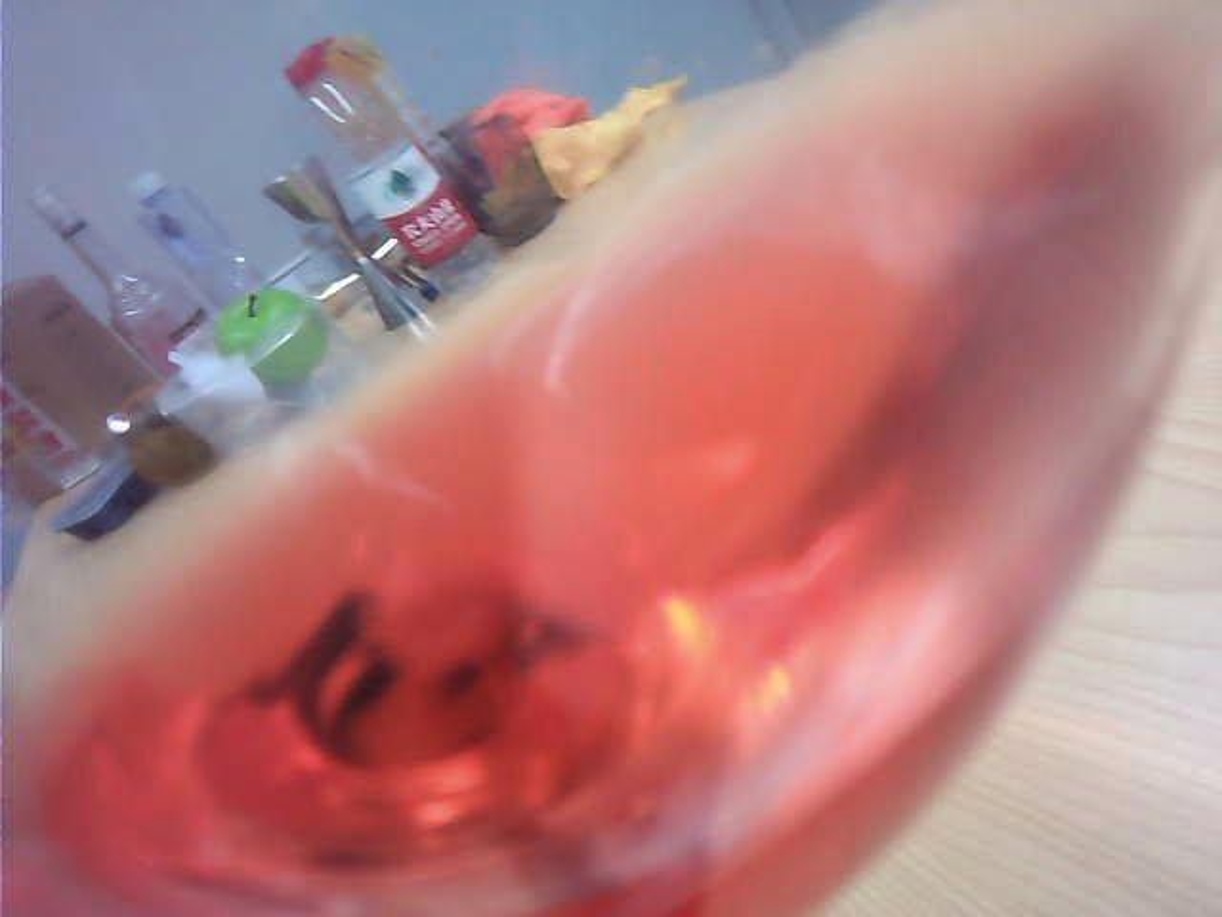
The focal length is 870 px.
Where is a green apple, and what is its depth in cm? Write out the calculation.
Location: (279, 331)
Opposite edges: (250, 365), (300, 295)
Size in the image = √((300 − 250)² + (365 − 295)²) = 86 px
Physical size ≈ 6.7 cm
Depth = focal length × physical size / size in the image = 870 × 6.7 / 86 = 67.8 cm
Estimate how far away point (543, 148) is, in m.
0.843
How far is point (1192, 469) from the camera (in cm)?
23.1
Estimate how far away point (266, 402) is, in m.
0.656
